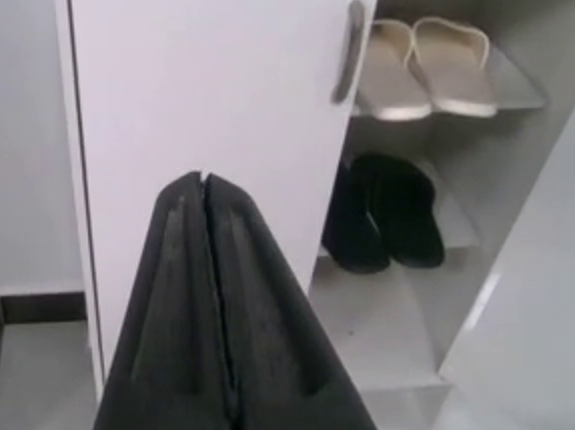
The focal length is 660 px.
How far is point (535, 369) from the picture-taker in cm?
87.9

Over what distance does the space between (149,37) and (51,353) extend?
70.2 cm

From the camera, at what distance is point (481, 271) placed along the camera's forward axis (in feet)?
2.87

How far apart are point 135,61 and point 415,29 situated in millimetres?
353

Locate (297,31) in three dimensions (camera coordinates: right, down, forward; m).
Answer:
(0.006, -0.154, 0.561)

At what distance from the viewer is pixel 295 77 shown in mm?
589

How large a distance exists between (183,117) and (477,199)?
0.45 meters

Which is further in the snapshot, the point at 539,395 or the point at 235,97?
the point at 539,395

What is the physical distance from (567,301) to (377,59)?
0.35 m

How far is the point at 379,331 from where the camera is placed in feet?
3.34

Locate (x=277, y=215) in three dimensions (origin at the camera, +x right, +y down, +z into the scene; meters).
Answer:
(-0.013, 0.000, 0.681)

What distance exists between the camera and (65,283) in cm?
106.3

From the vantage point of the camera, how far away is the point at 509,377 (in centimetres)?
90.5

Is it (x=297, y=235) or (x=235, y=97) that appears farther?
(x=297, y=235)

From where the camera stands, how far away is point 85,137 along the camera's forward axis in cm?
56.6

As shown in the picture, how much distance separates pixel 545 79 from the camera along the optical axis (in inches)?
29.76

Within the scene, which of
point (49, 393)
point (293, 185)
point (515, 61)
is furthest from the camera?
point (49, 393)

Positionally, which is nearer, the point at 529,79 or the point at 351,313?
the point at 529,79

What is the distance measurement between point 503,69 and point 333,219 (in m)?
0.26

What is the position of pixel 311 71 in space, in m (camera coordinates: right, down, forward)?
(0.018, -0.126, 0.591)

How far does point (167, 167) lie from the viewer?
0.61 meters

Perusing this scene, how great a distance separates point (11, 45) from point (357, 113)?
0.44 metres

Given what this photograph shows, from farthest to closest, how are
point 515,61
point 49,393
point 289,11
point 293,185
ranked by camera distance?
point 49,393, point 515,61, point 293,185, point 289,11
